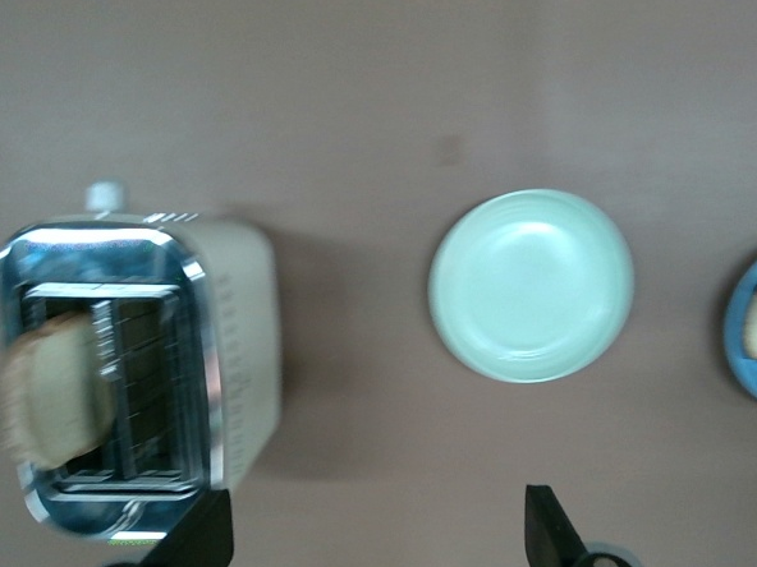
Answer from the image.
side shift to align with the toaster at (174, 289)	Left: 16 cm
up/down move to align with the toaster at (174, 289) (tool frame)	Up: 6 cm
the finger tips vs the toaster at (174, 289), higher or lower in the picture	Lower
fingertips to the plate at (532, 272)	39 cm
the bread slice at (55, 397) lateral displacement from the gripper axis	Left: 23 cm
